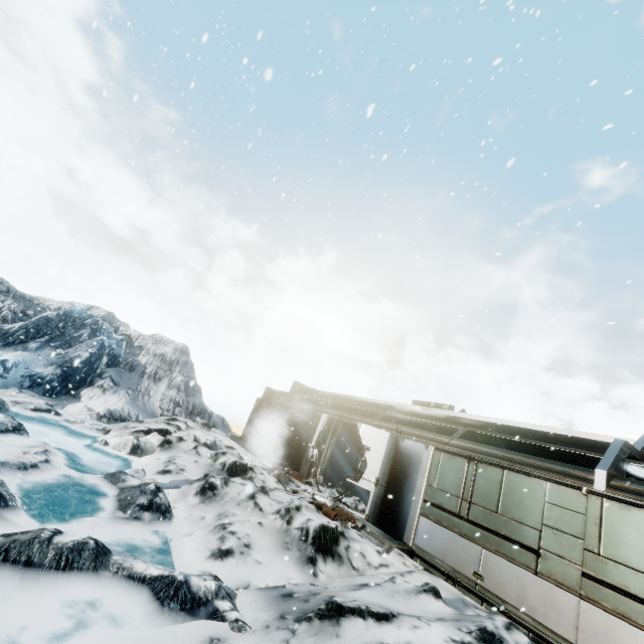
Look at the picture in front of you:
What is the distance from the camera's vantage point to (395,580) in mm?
6336

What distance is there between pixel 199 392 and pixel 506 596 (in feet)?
70.8

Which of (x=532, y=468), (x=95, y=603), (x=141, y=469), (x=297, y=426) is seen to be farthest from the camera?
(x=297, y=426)

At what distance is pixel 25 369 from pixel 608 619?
2210 cm

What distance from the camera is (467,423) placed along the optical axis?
459 inches

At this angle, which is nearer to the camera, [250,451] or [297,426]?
[297,426]

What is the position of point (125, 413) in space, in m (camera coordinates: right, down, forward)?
(-10.17, 4.71, 16.64)

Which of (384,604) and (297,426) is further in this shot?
(297,426)

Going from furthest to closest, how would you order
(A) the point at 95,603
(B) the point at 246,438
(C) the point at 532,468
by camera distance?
(B) the point at 246,438
(C) the point at 532,468
(A) the point at 95,603

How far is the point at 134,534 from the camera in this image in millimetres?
6535

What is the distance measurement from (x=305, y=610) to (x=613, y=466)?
6.63 meters

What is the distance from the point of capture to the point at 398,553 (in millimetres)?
8453

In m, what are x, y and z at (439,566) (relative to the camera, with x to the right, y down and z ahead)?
(2.83, 5.89, 7.77)

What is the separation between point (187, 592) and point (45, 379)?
53.3 feet

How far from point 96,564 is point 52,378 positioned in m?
15.4

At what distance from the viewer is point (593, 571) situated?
5727 millimetres

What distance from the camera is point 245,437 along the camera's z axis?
20.1 m

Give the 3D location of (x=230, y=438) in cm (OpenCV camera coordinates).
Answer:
(-561, 716, 1983)

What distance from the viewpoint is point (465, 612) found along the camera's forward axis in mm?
6176

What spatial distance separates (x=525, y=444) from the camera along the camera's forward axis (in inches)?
362

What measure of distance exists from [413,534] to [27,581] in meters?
8.19

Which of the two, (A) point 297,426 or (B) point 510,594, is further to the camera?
(A) point 297,426

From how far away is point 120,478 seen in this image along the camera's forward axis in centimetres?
855
